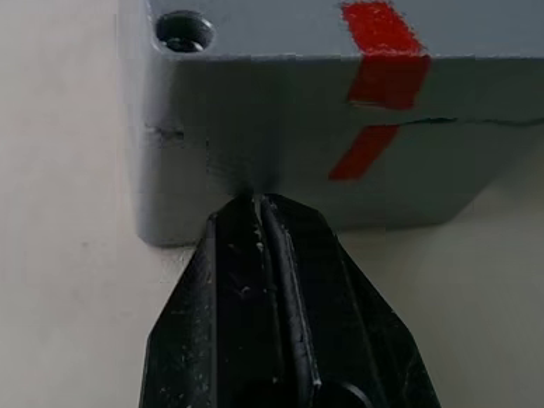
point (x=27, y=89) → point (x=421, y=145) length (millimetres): 89
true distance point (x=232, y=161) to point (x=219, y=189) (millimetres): 8
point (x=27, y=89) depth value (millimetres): 124
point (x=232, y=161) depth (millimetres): 86
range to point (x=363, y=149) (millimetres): 92
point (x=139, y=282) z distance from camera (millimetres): 108
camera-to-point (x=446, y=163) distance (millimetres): 101
